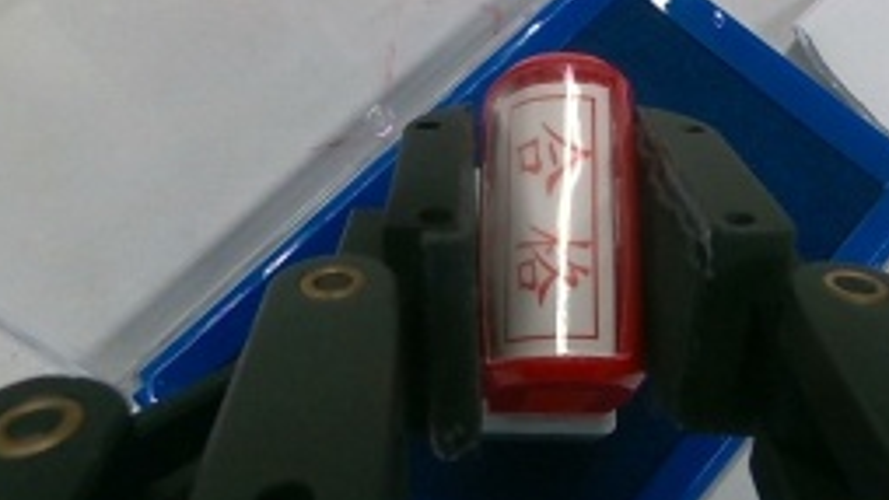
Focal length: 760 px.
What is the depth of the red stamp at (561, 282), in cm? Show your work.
Physical size ≈ 5.2 cm
Opposite edges: (561, 54), (561, 421)
Size in the image = 421 - 54 = 367 px
Depth = focal length * physical size / size in the image = 760 * 5.2 / 367 = 10.8 cm
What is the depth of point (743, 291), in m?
0.083
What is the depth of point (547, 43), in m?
0.153
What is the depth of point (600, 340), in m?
0.098
